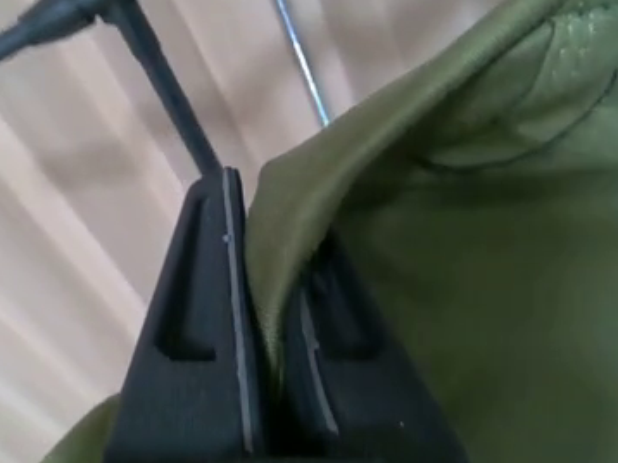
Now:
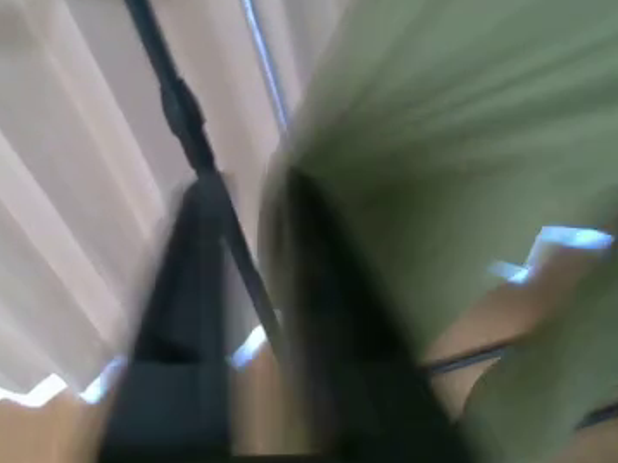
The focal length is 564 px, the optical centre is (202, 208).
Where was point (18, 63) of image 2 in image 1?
[120, 191]
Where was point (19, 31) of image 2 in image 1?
[121, 165]
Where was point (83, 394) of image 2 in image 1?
out of view
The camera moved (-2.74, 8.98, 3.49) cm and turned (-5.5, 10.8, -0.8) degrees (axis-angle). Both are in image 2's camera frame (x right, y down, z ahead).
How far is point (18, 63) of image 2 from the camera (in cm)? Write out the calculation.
In image 1: (120, 191)
Lens distortion: small
With the camera's turn undone = (120, 191) rotated by (5.5, -10.8, 0.8) degrees = (6, 132)
Disparity in y = 132 − 63 = 69 px
Pixels from centre = 132 − 208 = -76 px
Depth = (focal length × move down − pixels from centre × move ahead) ÷ disparity = (564 × 8.98 − (-76) × 3.49) ÷ 69 = (5064.72 − (-265.24)) ÷ 69 = 5329.96 ÷ 69 = 77.2 cm
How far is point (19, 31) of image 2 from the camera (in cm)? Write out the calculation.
In image 1: (121, 165)
Lens distortion: small
With the camera's turn undone = (121, 165) rotated by (5.5, -10.8, 0.8) degrees = (7, 104)
Disparity in y = 104 − 31 = 73 px
Pixels from centre = 104 − 208 = -104 px
Depth = (focal length × move down − pixels from centre × move ahead) ÷ disparity = (564 × 8.98 − (-104) × 3.49) ÷ 73 = (5064.72 − (-362.96)) ÷ 73 = 5427.68 ÷ 73 = 74.4 cm
